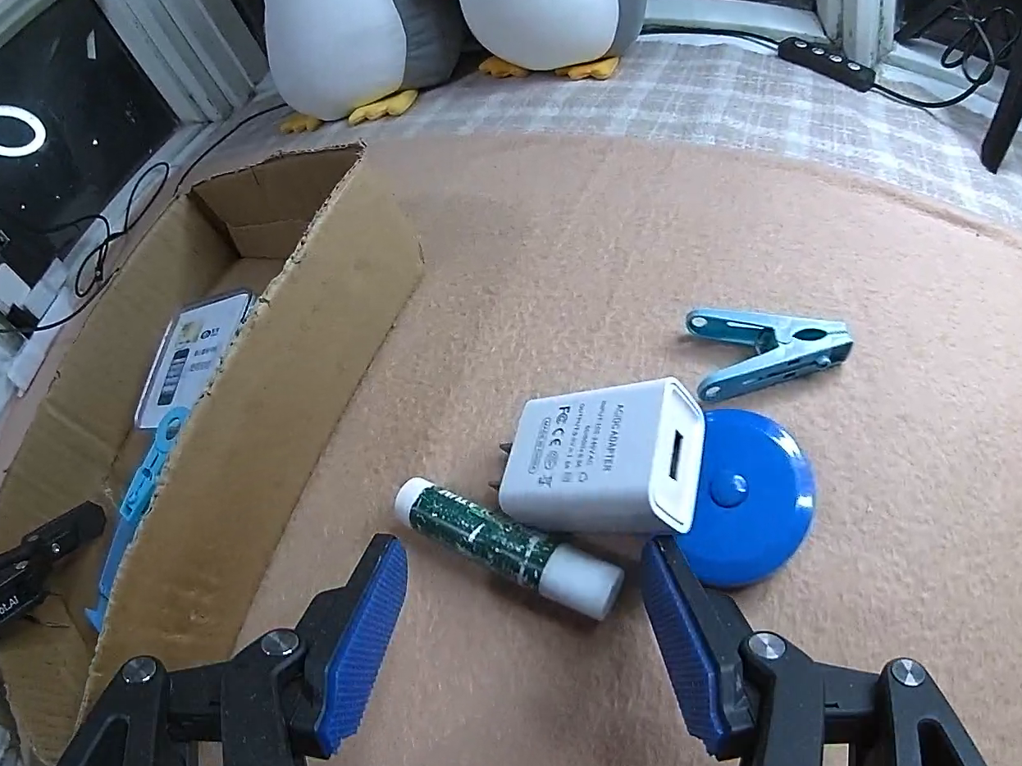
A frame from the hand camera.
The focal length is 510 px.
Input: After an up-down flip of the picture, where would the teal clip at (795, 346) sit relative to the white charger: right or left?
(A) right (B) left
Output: A
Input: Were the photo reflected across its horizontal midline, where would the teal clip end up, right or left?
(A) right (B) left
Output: A
